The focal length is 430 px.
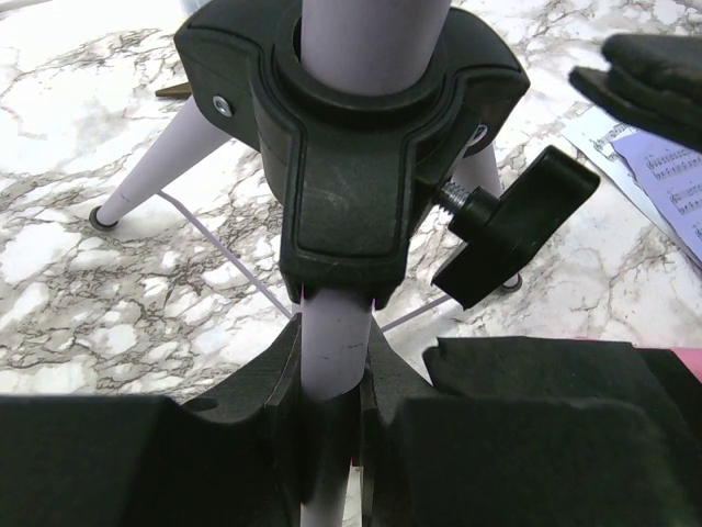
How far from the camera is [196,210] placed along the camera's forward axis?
35.6 centimetres

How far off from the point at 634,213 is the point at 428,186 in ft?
1.460

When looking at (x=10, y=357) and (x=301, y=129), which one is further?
(x=10, y=357)

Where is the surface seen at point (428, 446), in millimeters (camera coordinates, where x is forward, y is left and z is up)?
(31, -5, -13)

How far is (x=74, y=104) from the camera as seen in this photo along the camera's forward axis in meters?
0.376

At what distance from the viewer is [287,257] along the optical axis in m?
0.060

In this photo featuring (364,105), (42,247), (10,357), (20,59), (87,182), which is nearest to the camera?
(364,105)

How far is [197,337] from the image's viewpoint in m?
0.319

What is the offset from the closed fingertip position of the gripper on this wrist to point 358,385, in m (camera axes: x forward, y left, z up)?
(-0.063, -0.007, -0.005)

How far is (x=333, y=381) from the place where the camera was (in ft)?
0.272

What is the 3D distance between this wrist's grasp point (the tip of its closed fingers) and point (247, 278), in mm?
208

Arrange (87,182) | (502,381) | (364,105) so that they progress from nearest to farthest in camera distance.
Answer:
(364,105)
(502,381)
(87,182)

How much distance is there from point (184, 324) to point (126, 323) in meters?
0.041

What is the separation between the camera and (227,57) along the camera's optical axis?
72 mm

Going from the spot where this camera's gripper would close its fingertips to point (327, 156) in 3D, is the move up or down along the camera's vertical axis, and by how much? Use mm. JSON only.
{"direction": "up", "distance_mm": 35}

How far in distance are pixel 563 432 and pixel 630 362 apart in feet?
0.282

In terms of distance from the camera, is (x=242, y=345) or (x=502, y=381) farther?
(x=242, y=345)

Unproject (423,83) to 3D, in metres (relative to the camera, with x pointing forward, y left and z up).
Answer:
(0.062, -0.010, 0.027)

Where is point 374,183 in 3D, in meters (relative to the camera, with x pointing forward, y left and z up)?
(0.061, -0.003, 0.012)

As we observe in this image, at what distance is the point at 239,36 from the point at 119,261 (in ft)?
1.022

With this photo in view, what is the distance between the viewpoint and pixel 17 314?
0.306 metres

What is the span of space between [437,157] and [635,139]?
1.619 feet

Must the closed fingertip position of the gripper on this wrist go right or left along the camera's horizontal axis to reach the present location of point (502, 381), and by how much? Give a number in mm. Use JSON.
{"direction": "right", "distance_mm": 37}

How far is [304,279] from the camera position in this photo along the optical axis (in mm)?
61

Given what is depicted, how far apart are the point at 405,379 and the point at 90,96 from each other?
42.4cm

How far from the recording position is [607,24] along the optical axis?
0.527 metres

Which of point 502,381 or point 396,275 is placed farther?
point 502,381
